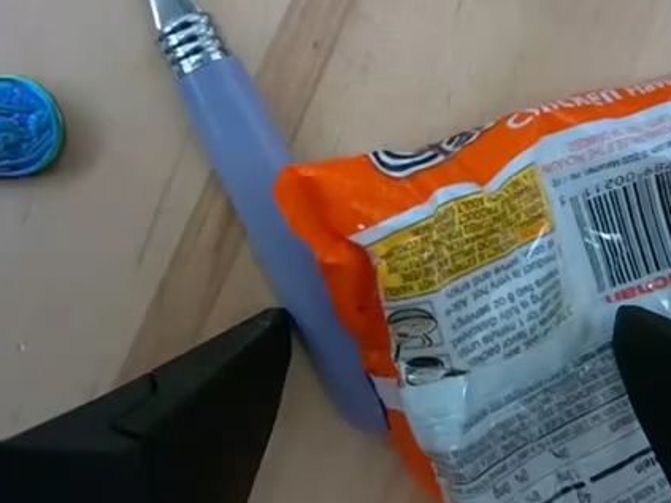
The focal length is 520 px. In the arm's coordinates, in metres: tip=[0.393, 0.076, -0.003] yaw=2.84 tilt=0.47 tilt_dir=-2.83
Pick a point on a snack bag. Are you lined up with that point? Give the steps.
Snack bag: at (627, 195)
Going straight down, the gripper lands at: (451, 328)
Error right in the picture ~ 0.032 m
Error up in the picture ~ 0.028 m
Picture right, in the arm's axes = (cos(yaw), sin(yaw)) = (cos(2.84), sin(2.84)) = (-0.955, 0.297)
Picture up, in the arm's axes = (-sin(yaw), cos(yaw)) = (-0.297, -0.955)
Move = error right * picture right + error up * picture up = 0.032 * (-0.955, 0.297) + 0.028 * (-0.297, -0.955) = (-0.039, -0.017) m
New position = tip + move = (0.393, 0.076) + (-0.039, -0.017) = (0.354, 0.059) m
Distance to move = sqrt((-0.039)**2 + (-0.017)**2) = 0.043 m
Lined up (within 0.02 m)? 0.043 >= 0.02, so no
